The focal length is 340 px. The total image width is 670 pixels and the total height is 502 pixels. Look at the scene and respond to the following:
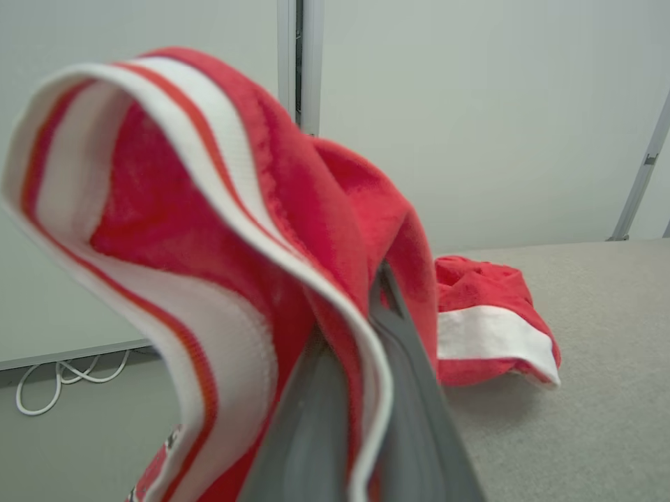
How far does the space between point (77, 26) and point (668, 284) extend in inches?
36.51

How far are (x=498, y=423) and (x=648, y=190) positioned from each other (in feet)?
3.962

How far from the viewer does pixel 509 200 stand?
35.62 inches

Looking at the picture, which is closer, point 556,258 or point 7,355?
point 556,258

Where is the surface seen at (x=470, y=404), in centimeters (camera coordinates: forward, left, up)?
(26.1, -10.6, -12.2)

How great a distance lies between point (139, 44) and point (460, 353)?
623 mm

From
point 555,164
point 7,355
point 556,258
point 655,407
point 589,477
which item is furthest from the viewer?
point 555,164

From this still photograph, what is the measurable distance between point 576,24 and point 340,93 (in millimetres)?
604

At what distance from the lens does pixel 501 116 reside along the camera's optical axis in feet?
2.545

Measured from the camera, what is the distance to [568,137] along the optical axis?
2.843 feet

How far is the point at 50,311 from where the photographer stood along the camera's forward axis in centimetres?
66.7

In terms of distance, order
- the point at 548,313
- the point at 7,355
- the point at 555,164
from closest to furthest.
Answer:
1. the point at 548,313
2. the point at 7,355
3. the point at 555,164

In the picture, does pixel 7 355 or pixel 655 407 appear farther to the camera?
pixel 7 355

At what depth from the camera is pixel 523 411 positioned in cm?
25.2

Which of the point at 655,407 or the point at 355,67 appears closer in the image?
the point at 655,407

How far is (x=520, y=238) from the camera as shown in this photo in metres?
0.982

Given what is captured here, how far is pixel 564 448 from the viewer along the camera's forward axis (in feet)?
0.729

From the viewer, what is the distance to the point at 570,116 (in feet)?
2.752

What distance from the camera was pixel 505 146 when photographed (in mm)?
821

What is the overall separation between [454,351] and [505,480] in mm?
86

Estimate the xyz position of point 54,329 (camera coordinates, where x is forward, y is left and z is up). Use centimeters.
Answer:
(68.4, 53.9, -15.1)

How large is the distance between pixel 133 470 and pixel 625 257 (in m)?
0.874

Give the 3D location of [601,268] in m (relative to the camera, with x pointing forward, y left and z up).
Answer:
(0.468, -0.396, -0.026)
